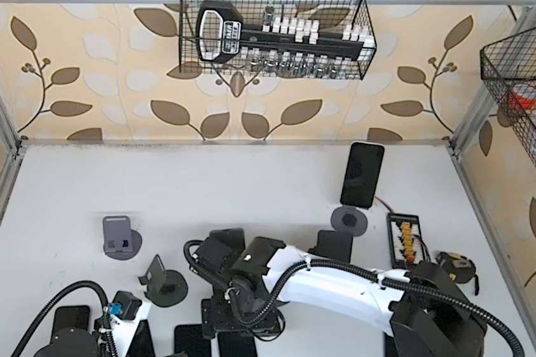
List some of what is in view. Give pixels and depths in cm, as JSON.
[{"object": "far left black phone", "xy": [63, 316], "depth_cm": 93.4}, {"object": "round stand of rear phone", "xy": [351, 220], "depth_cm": 107.4}, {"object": "black folding phone stand", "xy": [330, 244], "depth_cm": 91.5}, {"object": "black yellow tape measure", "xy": [458, 267], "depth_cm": 96.1}, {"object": "grey round phone stand", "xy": [120, 241], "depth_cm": 99.0}, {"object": "black charger board yellow plugs", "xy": [407, 245], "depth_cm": 100.9}]
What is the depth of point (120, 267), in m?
0.989
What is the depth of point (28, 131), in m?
1.265
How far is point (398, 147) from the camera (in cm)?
125.8
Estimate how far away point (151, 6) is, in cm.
97.1
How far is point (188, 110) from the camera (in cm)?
119.5
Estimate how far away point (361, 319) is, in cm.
54.8
